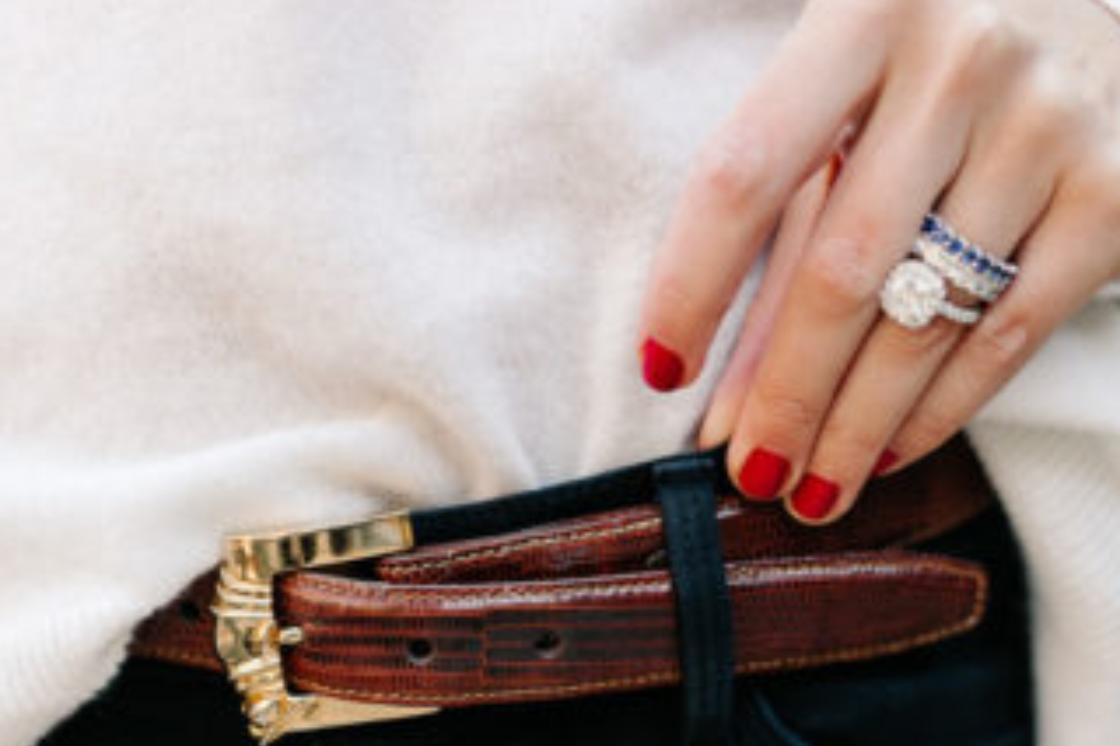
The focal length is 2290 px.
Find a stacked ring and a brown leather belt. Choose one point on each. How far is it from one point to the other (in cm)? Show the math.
Stacked ring: pixel (939, 278), depth ≈ 43.6 cm
Brown leather belt: pixel (565, 600), depth ≈ 44.8 cm
Gap across the image ≈ 9.4 cm
Depth gap = 44.8 − 43.6 = 1.2 cm
Total distance = √(gap across the image² + depth gap²) = √(9.4² + 1.2²) = 9.5 cm
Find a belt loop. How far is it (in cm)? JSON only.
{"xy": [698, 604], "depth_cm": 45.5}
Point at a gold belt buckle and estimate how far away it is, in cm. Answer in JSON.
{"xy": [267, 635], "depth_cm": 44.8}
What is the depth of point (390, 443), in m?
0.458
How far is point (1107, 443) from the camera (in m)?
0.498
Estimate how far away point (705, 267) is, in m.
0.429
